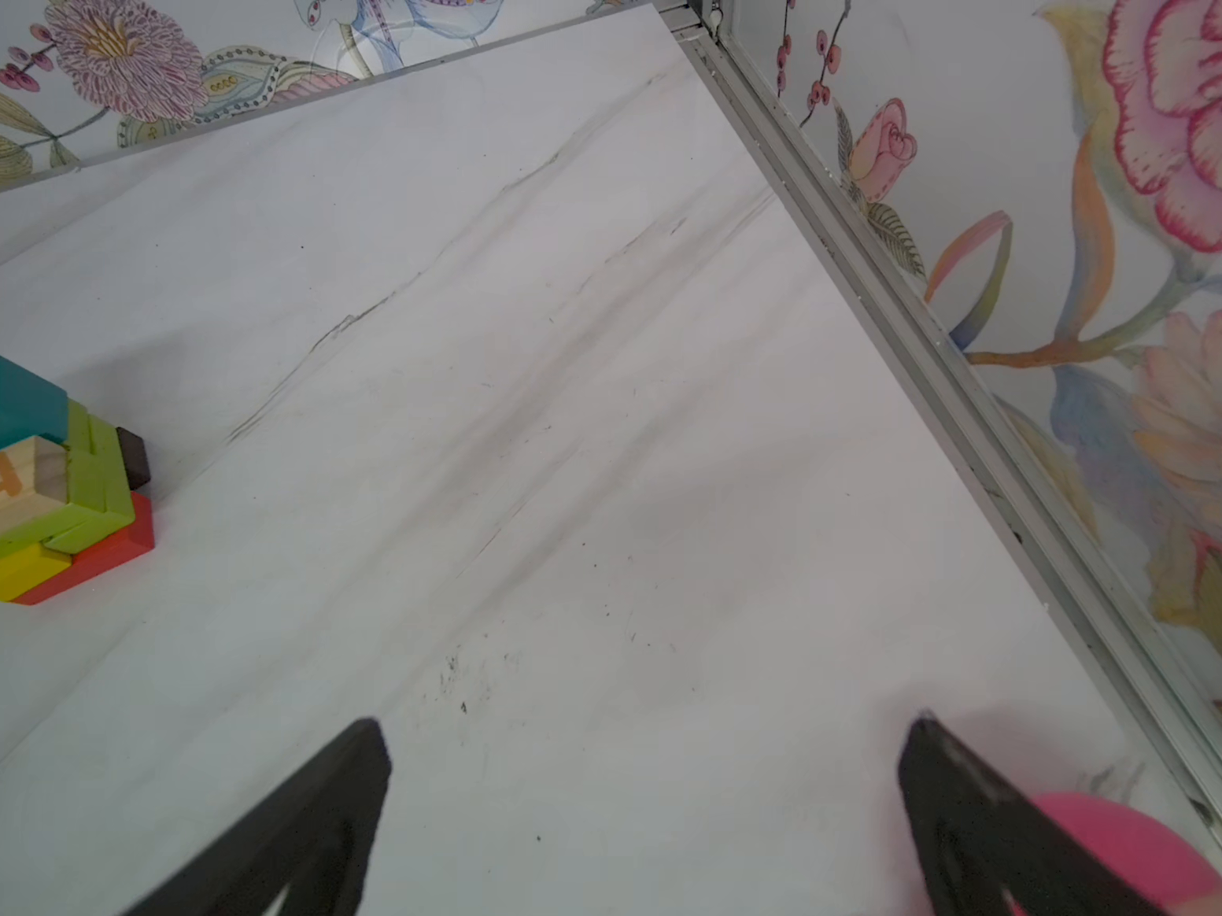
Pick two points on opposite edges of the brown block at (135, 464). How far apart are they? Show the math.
Actual span ≈ 3.3 cm
Endpoints: (128, 430), (141, 486)
Apparent span = √((141 - 128)² + (486 - 430)²) = 57 px
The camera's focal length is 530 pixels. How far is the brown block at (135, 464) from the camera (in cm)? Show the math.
Depth = focal length × actual span / apparent span = 530 × 3.3 / 57 = 30.7 cm
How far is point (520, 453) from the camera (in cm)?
28.6
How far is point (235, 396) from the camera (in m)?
0.309
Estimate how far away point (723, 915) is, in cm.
20.4
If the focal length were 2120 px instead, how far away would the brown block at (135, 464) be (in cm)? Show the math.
Depth = focal length × actual span / apparent span = 2120 × 3.3 / 57 = 122.7 cm
